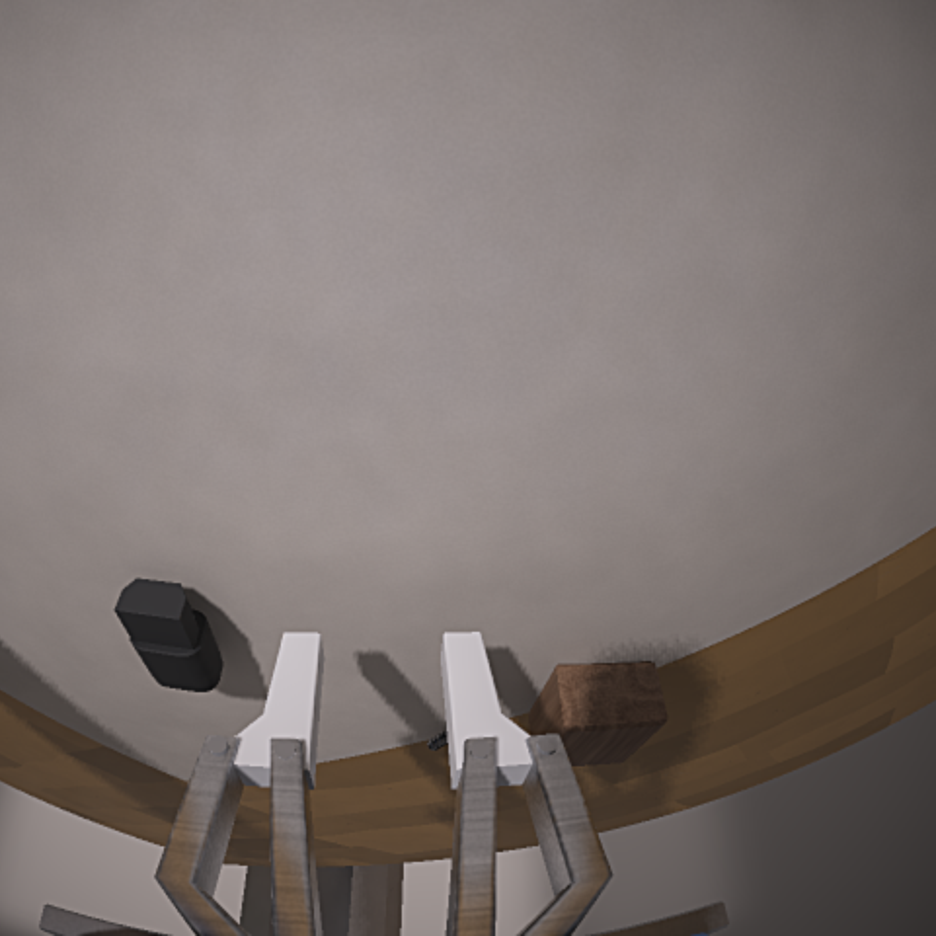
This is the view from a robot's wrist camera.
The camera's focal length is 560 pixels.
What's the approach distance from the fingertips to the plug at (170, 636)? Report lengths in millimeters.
8 mm

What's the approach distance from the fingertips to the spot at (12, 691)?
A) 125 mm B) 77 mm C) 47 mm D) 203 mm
C) 47 mm

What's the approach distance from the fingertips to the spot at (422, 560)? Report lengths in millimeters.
16 mm

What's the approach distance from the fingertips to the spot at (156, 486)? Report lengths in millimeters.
16 mm

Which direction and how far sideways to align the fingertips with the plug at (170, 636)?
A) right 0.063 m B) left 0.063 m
B) left 0.063 m

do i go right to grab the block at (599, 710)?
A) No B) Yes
B) Yes

